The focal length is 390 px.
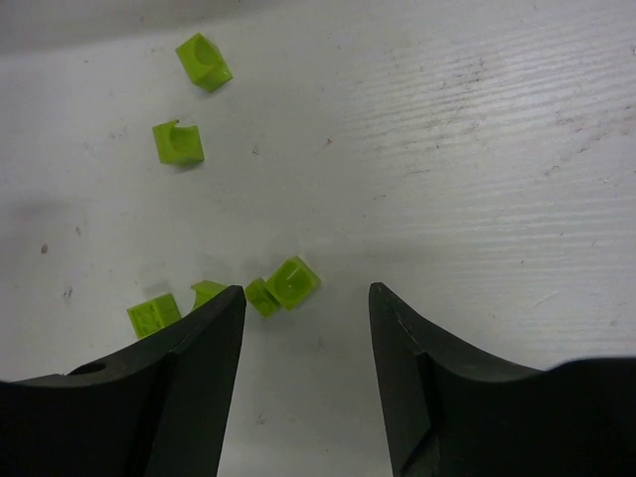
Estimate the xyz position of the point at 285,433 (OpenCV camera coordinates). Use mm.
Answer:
(-16, 90, 183)

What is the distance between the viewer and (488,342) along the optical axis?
0.518 ft

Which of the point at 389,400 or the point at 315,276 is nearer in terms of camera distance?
the point at 389,400

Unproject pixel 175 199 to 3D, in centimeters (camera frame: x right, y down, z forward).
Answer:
(-6.8, -2.0, 18.4)

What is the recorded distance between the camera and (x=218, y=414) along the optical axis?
108 millimetres

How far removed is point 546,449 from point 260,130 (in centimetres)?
15.7

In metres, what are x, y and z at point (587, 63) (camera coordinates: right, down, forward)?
(0.096, -0.064, 0.140)

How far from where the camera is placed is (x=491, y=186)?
0.497ft

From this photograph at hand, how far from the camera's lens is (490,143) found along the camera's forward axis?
0.150 m

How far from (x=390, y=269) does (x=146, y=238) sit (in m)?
0.117

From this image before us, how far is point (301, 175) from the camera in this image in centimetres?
16.9

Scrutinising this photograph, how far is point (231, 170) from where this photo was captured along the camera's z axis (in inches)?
6.93

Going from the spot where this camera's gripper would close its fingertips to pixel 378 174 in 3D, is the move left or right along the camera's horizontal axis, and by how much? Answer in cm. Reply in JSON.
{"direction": "right", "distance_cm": 2.9}

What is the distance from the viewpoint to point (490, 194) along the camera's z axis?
0.498 feet

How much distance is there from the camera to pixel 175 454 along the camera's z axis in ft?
0.252

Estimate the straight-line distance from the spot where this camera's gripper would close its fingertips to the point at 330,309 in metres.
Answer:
0.027

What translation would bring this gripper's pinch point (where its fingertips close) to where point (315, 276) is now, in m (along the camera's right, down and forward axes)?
(0.003, -0.004, 0.021)

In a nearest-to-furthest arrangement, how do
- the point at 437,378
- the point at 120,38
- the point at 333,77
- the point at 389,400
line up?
1. the point at 437,378
2. the point at 389,400
3. the point at 333,77
4. the point at 120,38

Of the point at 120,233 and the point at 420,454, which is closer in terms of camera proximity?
the point at 420,454

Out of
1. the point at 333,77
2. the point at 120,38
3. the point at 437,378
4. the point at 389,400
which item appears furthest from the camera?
the point at 120,38

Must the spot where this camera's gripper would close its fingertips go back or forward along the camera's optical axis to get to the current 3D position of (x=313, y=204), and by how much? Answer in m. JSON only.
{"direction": "forward", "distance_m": 0.020}

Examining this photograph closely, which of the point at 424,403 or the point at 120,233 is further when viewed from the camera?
the point at 120,233

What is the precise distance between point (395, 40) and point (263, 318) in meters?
0.130

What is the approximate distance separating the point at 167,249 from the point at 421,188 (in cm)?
12.1

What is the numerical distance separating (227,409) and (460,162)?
12.2 centimetres

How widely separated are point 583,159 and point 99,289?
0.224 meters

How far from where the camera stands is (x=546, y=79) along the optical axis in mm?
143
